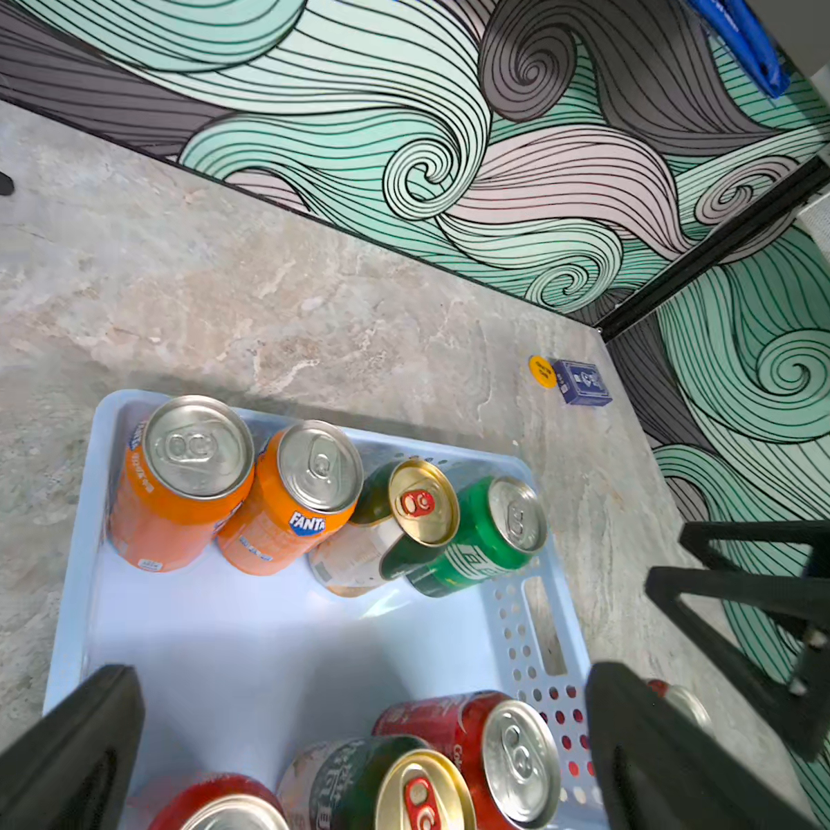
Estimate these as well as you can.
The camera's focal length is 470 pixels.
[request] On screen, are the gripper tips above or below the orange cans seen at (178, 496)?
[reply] Below.
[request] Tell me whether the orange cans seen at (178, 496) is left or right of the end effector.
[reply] Left.
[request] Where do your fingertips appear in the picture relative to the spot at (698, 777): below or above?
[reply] Above.
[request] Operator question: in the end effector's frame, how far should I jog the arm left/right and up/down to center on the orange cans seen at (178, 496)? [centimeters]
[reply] 8.6 cm left; 3.9 cm down.
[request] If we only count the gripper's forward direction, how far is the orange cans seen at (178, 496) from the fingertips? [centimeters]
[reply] Approx. 11.8 cm.
